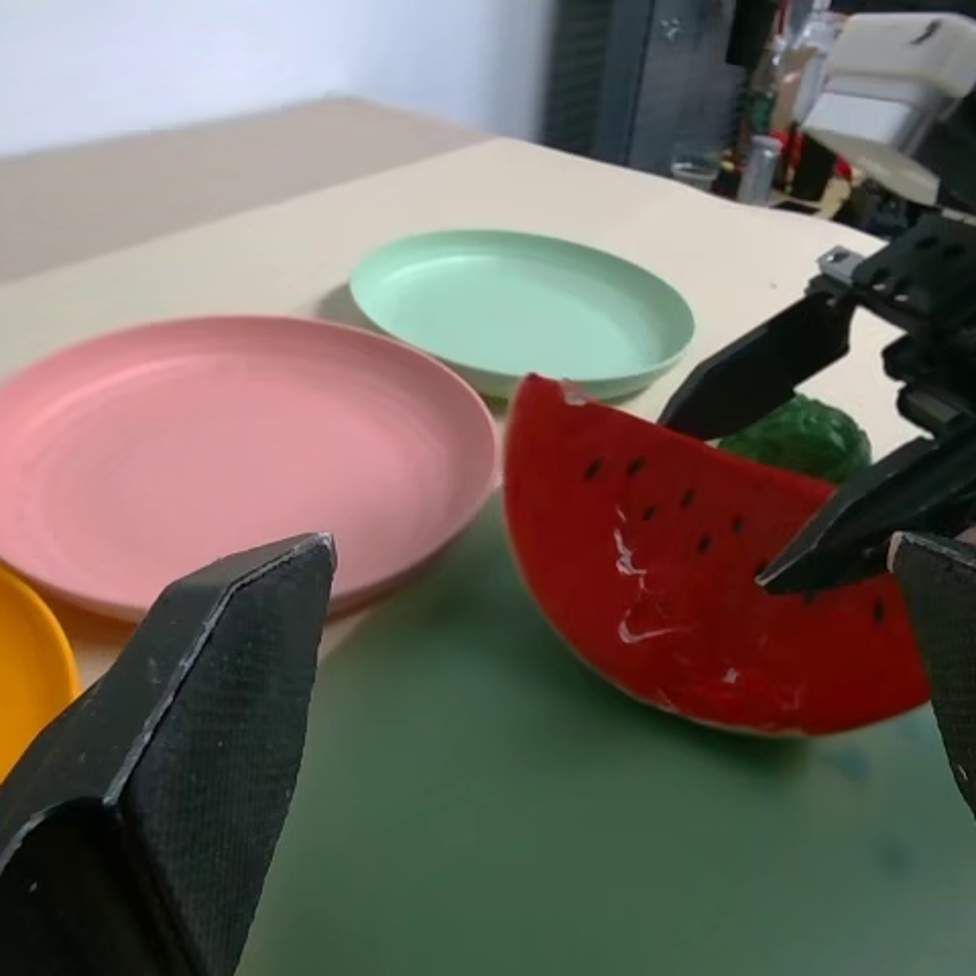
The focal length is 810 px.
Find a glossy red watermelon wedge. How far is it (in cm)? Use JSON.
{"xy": [704, 592], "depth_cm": 23.0}
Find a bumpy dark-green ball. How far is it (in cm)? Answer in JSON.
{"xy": [800, 438], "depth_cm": 30.1}
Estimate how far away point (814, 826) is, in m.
0.222
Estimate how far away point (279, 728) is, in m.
0.082
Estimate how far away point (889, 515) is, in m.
0.184
